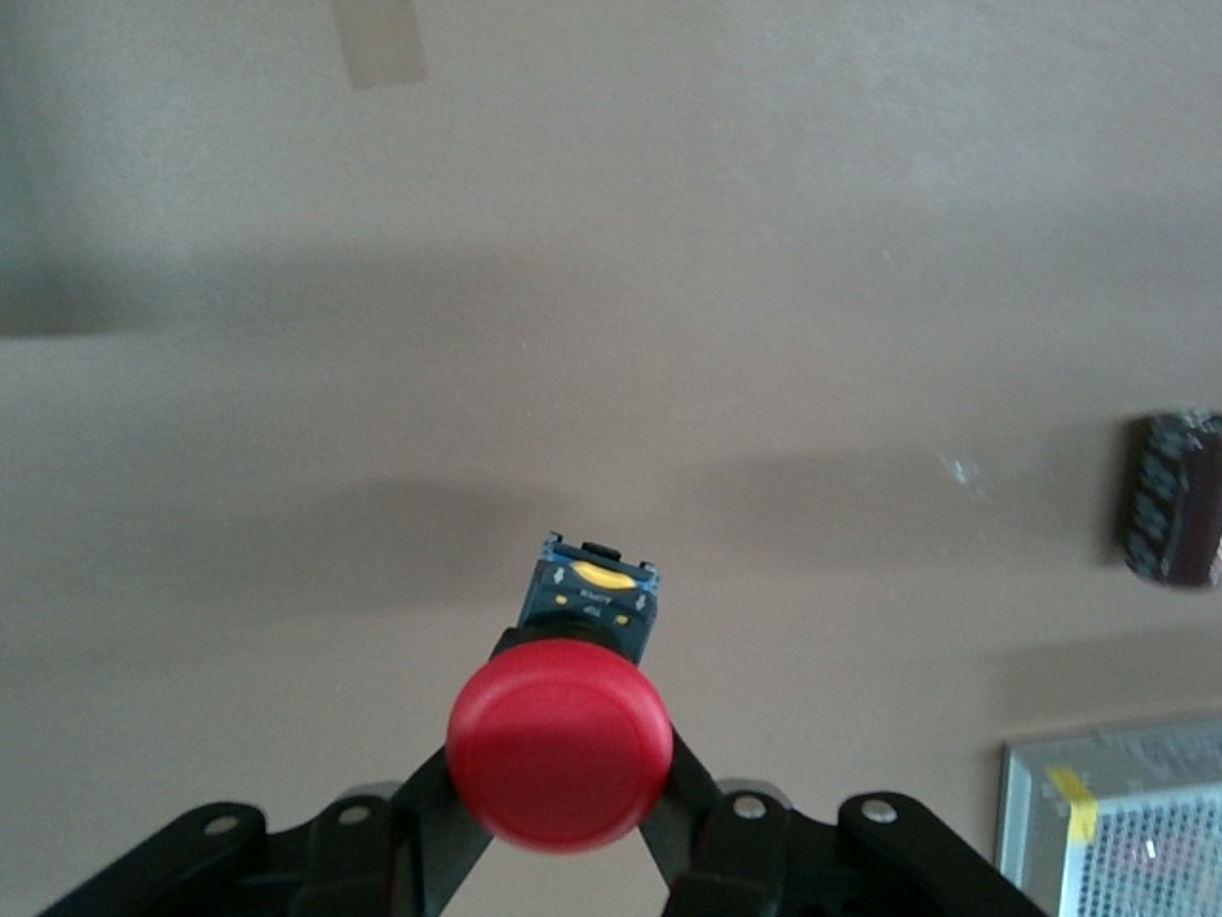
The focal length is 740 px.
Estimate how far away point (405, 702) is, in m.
0.29
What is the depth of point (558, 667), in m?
0.13
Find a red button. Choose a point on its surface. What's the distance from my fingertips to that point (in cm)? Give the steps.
Where the fingertips would meet: at (570, 746), depth ≈ 16.4 cm
Red button: at (558, 740), depth ≈ 12.7 cm
Forward = object depth − fingertip depth = 12.7 − 16.4 = -3.7 cm
Right of the fingertips ≈ 0.0 cm
Down from the fingertips ≈ -1.5 cm
Straight-line distance = √(forward² + right² + down²) = √((-3.7)² + 0.0² + (-1.5)²) = 4.0 cm
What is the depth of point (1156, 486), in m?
0.27
